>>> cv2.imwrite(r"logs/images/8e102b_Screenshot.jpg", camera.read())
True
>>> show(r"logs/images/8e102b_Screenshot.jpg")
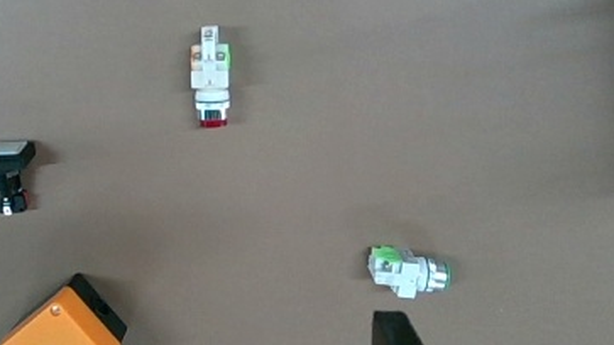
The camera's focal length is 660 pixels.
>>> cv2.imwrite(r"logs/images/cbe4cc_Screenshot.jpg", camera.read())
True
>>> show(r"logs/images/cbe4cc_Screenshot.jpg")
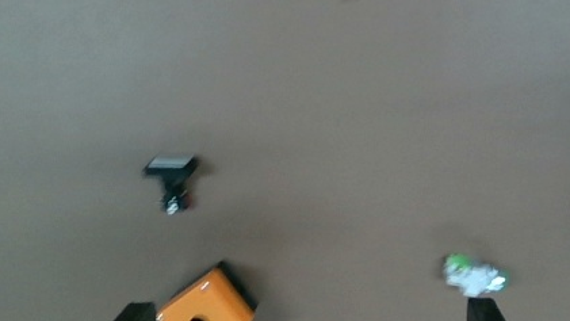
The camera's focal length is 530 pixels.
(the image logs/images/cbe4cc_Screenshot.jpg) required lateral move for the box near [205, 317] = left
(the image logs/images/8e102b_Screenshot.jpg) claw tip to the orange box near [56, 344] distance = 41.1 cm
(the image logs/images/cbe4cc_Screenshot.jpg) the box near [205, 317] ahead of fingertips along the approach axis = 37.6 cm
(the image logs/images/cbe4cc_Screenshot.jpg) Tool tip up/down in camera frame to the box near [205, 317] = down
